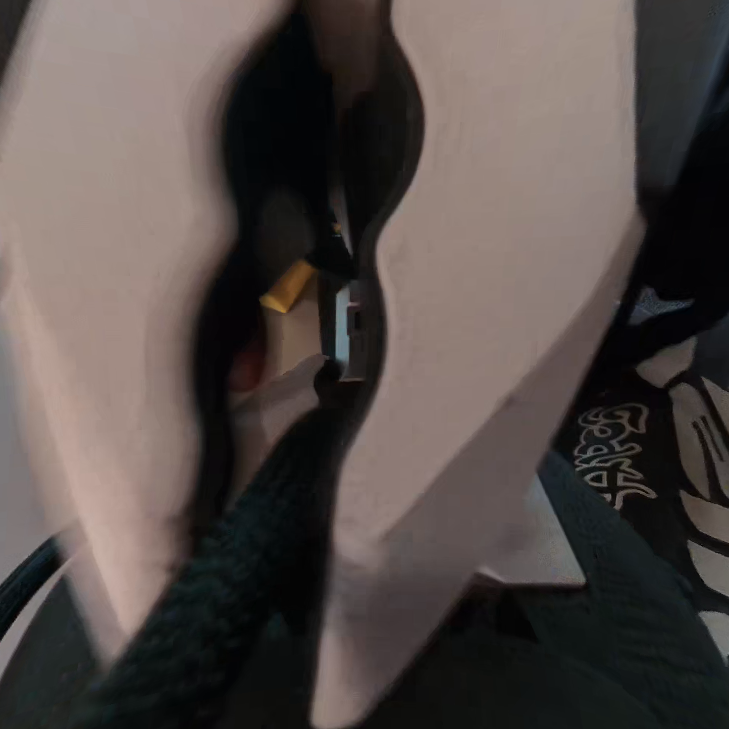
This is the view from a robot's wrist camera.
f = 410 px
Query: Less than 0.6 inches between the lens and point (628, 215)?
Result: No.
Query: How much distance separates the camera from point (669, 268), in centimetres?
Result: Around 21.1 centimetres.
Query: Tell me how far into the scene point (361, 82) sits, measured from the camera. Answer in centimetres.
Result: Close to 6.9 centimetres.
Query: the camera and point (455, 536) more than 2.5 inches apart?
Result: No.
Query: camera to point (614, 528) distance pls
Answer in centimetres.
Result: Depth: 6.9 centimetres.
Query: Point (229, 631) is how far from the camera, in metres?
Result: It's roughly 0.035 metres from the lens.
